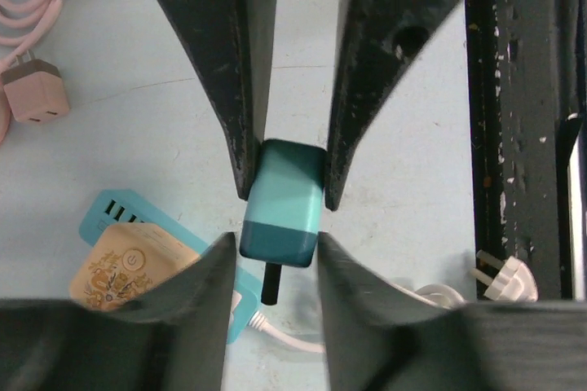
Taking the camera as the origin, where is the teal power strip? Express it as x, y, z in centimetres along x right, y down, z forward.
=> (-13.0, 0.9, 28.1)
